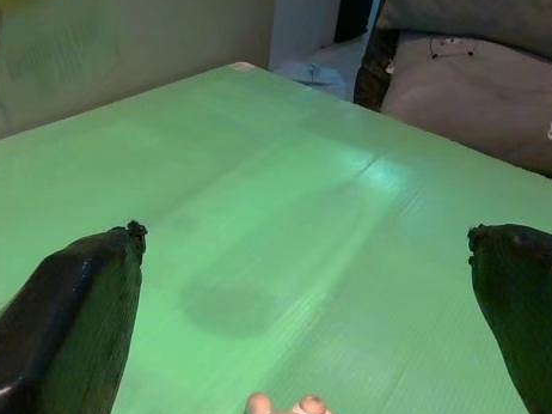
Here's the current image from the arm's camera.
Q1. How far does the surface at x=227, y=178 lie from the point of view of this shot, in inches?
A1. 17.0 inches

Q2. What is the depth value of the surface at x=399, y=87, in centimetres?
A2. 81.5 centimetres

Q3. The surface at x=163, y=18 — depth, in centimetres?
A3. 52.5 centimetres

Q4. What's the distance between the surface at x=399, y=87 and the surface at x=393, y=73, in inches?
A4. 2.0 inches

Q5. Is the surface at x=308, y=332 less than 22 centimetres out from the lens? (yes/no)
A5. No

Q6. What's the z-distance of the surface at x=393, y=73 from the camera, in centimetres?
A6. 85.2 centimetres

